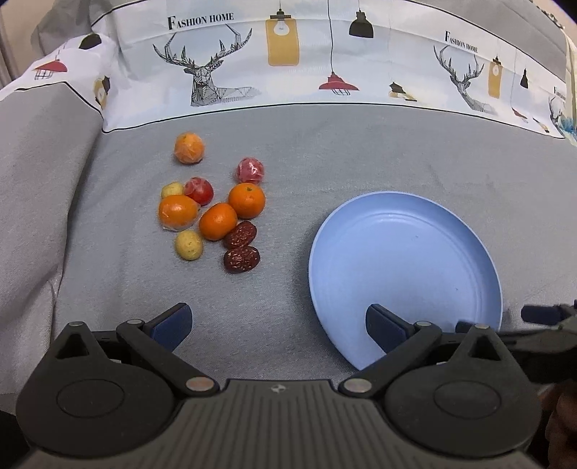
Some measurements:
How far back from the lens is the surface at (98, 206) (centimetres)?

28.0

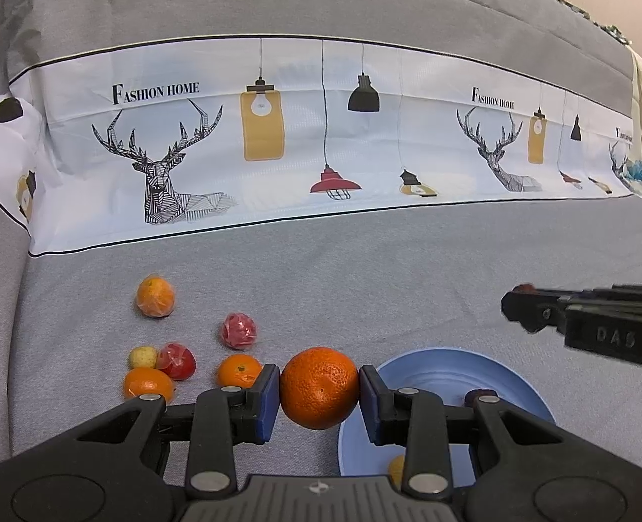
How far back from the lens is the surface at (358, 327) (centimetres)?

35.9

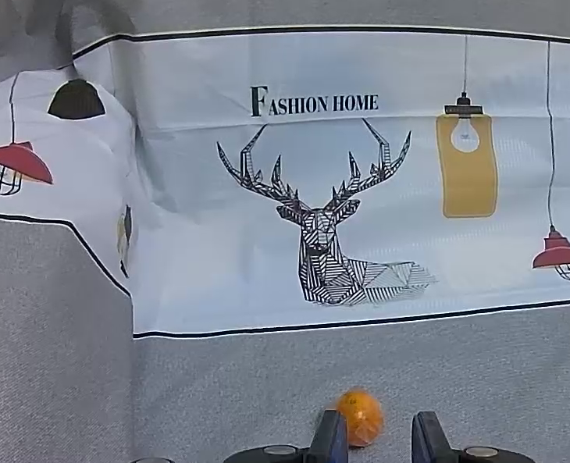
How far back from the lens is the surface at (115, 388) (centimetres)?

36.6

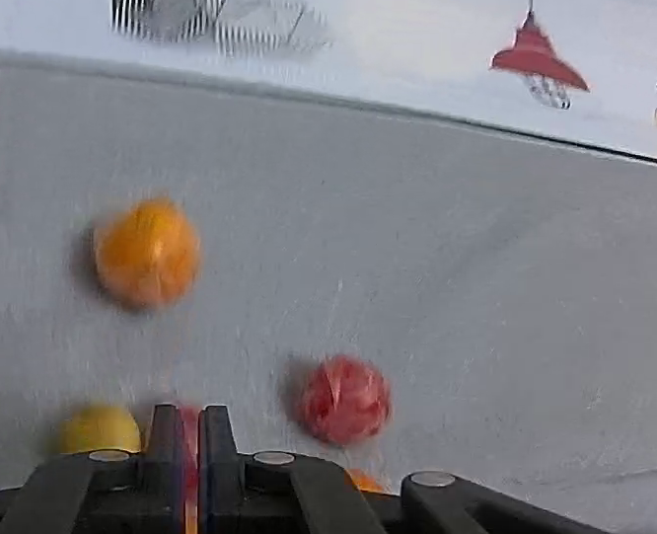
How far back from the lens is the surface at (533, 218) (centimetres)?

38.2

